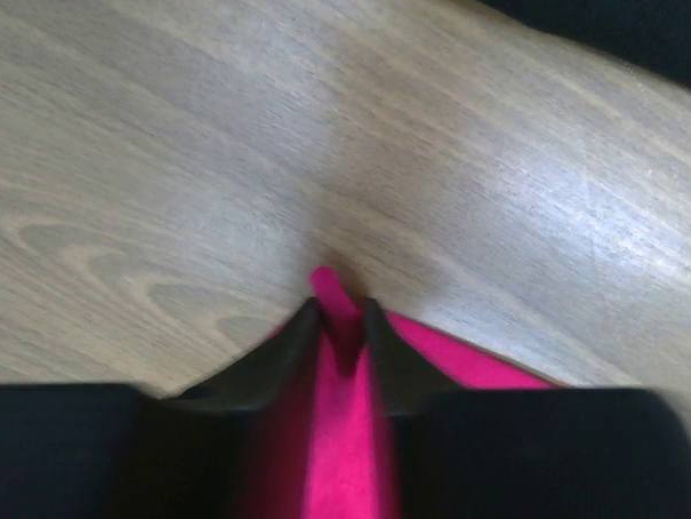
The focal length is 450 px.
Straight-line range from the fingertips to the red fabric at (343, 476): 78 mm.
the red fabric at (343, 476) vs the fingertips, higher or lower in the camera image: Lower.
